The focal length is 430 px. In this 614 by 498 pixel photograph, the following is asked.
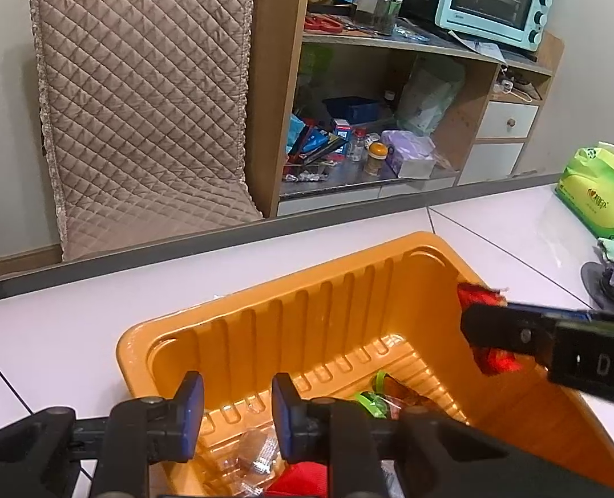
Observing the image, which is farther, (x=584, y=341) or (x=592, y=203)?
(x=592, y=203)

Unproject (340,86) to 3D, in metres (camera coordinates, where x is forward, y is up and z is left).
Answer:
(1.225, 0.489, -0.112)

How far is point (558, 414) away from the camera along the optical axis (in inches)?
8.18

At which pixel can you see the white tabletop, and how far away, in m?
(51, 334), 0.245 m

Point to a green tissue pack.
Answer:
(605, 197)

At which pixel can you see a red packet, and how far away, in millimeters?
(302,485), 187 millimeters

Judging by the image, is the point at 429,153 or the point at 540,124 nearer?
the point at 429,153

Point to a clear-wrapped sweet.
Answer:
(254, 453)

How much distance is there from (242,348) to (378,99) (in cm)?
117.8

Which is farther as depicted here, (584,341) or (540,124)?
(540,124)

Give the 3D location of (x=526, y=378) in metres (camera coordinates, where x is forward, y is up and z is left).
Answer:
(0.227, -0.075, -0.137)

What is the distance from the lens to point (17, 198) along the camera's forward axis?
1003mm

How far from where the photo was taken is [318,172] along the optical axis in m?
0.955

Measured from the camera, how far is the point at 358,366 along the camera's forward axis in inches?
10.77

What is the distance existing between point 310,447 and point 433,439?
0.100 feet

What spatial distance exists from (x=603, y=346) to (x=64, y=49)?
843 millimetres

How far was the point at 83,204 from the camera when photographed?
834 millimetres

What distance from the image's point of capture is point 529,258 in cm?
40.7

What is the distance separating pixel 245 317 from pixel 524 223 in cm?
38.6

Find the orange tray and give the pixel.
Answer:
(325, 282)

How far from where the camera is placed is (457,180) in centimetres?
116.8

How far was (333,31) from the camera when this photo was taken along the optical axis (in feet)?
2.375
